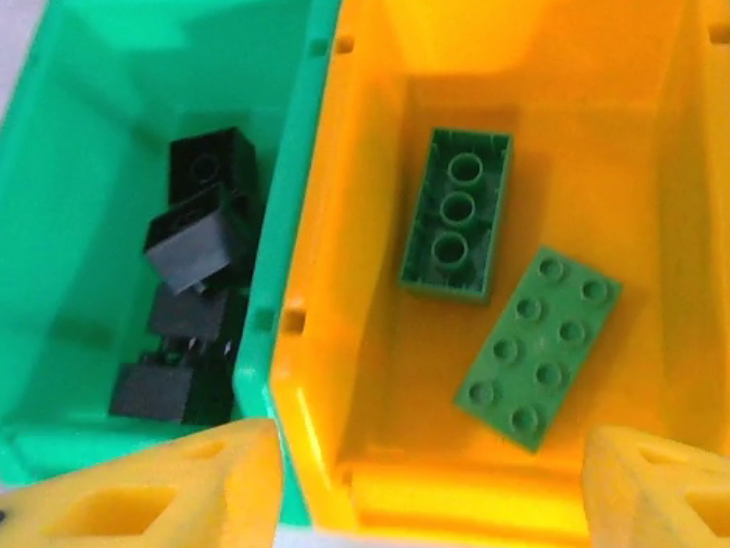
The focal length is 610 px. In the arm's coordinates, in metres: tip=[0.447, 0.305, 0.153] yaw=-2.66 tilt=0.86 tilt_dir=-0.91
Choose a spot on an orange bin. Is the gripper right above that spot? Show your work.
Orange bin: at (648, 73)
Going straight down, the gripper lands at: (498, 470)
Error right in the image ≈ 0.059 m
Error up in the image ≈ 0.139 m
Image right, in the arm's axes = (cos(yaw), sin(yaw)) = (cos(-2.66), sin(-2.66)) = (-0.886, -0.463)
Image up, in the arm's axes = (-sin(yaw), cos(yaw)) = (0.463, -0.886)
Move = error right × image right + error up × image up = 0.059 × (-0.886, -0.463) + 0.139 × (0.463, -0.886) = (0.012, -0.150) m
Target = tip + move = (0.447, 0.305) + (0.012, -0.150) = (0.459, 0.155) m
Distance to move = √(0.012² + (-0.150)²) = 0.150 m
Lined up (within 0.02 m)? 0.150 ≥ 0.02, so no
